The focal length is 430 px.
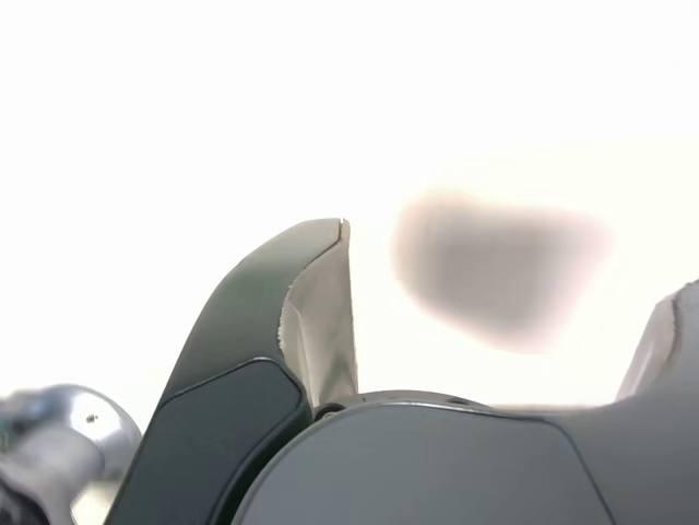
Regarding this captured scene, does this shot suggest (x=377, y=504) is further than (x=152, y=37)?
No

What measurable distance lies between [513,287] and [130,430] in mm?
324

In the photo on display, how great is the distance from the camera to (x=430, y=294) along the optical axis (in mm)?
274

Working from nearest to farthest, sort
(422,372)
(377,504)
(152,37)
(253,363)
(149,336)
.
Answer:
1. (377,504)
2. (253,363)
3. (152,37)
4. (422,372)
5. (149,336)

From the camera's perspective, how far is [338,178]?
256mm

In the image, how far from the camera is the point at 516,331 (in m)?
0.274

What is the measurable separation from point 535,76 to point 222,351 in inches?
8.62

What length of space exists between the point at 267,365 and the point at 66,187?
287 mm

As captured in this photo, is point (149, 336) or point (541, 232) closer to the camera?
point (541, 232)

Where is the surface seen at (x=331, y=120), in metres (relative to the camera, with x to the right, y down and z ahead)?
(-0.009, -0.082, 0.245)

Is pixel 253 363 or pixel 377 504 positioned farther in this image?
pixel 253 363

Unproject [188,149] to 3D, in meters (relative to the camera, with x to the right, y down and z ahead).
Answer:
(-0.098, -0.071, 0.264)

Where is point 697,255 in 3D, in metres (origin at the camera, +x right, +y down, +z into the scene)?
(0.199, -0.004, 0.239)

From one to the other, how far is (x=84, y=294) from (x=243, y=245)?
0.455ft

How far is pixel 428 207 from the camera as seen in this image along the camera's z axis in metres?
0.254

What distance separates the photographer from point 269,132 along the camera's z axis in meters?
0.253

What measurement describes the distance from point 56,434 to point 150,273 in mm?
155

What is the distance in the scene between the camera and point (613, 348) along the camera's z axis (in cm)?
26.7

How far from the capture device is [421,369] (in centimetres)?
29.5

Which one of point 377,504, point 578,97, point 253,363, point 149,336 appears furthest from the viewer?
point 149,336

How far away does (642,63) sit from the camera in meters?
0.210

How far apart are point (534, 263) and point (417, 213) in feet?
0.251

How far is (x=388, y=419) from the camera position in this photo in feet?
0.198
